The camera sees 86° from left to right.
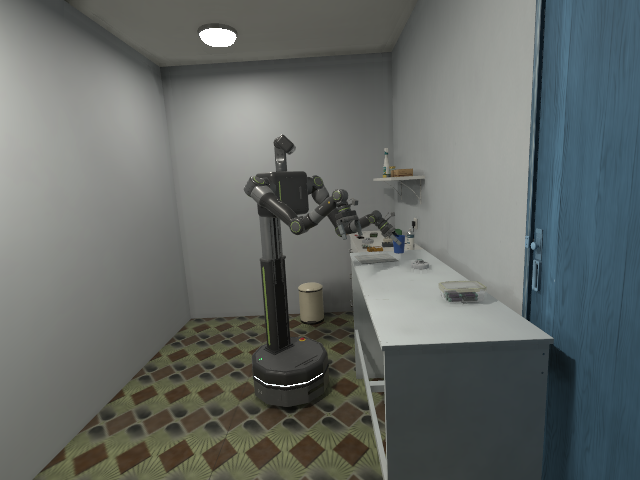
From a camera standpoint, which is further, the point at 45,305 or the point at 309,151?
the point at 309,151

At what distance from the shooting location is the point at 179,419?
6.995 ft

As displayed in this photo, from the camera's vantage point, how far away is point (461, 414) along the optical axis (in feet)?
3.433

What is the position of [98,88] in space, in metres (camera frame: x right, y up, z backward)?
(-1.557, 1.065, -2.413)

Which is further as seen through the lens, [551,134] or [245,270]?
[245,270]

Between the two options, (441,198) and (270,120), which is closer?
(441,198)

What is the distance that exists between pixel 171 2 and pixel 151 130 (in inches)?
47.36

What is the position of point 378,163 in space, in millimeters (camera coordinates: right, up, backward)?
(592, 775, -3476)

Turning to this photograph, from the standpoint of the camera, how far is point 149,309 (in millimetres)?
2936

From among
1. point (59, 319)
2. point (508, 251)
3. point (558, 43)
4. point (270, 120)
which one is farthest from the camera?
point (270, 120)

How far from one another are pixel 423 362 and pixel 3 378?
6.279 ft

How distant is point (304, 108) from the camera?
133.82 inches

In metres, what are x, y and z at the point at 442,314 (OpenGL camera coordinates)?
(0.433, -0.263, -1.212)

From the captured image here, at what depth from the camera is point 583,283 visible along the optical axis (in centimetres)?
95.8

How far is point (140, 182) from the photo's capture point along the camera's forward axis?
2.897 meters

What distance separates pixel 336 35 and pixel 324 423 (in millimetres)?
2911

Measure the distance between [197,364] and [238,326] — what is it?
0.743m

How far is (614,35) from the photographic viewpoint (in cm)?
81.6

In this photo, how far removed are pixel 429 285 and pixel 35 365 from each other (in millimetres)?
2042

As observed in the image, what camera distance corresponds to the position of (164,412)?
220.8 centimetres

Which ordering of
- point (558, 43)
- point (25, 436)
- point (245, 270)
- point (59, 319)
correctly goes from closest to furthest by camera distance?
point (558, 43) < point (25, 436) < point (59, 319) < point (245, 270)

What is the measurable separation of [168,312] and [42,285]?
148.4cm

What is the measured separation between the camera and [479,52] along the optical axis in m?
1.495
